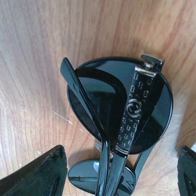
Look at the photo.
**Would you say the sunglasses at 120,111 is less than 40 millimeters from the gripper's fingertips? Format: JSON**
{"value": true}

